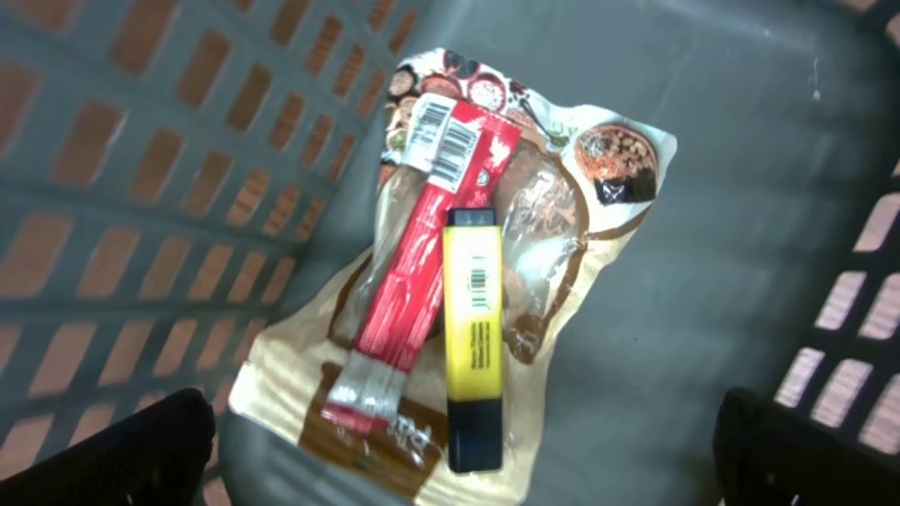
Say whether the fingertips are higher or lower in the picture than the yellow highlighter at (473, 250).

Lower

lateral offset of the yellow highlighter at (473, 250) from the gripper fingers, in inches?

Right by 0.4 inches

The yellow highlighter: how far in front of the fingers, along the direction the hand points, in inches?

4.1 inches

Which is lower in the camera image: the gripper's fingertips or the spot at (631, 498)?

The spot at (631, 498)

